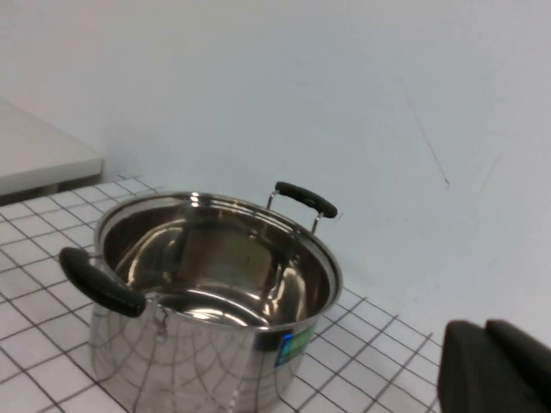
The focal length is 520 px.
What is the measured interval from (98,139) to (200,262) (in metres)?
0.435

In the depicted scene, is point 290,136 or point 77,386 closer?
point 77,386

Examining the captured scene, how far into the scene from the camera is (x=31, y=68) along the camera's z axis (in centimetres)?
93.6

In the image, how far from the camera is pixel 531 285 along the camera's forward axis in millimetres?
593

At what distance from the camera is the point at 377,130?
632 mm

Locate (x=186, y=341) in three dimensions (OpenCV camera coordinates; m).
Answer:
(-0.065, 0.092, 0.391)

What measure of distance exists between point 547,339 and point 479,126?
253 mm

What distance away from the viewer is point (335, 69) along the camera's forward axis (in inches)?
25.10

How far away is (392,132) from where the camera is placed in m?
0.623

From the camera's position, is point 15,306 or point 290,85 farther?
point 290,85

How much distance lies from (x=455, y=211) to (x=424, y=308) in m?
0.141

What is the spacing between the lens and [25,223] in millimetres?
648

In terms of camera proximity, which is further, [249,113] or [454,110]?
[249,113]

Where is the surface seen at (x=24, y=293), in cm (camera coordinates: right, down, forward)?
(-25.6, 7.9, 54.2)

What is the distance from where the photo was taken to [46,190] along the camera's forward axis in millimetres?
863

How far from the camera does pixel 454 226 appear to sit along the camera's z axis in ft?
2.030

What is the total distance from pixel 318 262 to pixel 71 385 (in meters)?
0.249

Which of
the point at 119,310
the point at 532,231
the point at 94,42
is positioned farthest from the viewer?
the point at 94,42

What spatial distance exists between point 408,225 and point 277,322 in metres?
0.211

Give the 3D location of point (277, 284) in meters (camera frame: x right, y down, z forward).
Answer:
(0.004, 0.073, 0.567)

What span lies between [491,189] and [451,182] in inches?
1.69

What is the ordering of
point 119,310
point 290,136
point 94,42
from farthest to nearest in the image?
point 94,42 → point 290,136 → point 119,310

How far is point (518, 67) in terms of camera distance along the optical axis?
0.533m
